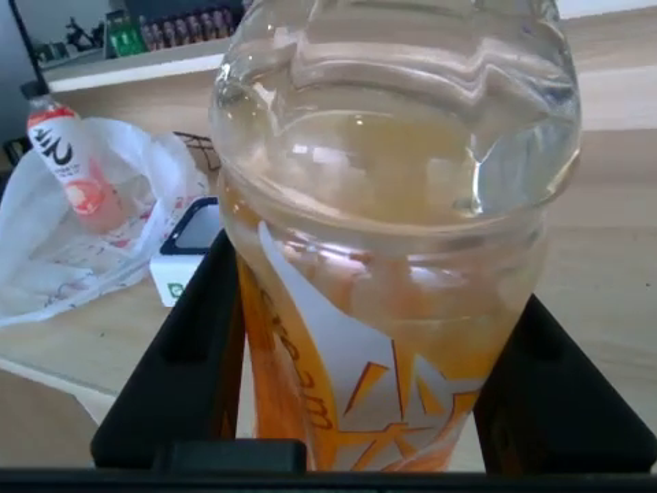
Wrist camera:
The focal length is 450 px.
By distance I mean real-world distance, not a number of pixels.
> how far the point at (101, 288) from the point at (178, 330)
45.8cm.
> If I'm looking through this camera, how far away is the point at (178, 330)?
8.5cm.
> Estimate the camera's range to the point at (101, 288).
48.5cm.
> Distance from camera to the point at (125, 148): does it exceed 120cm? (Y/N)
N.
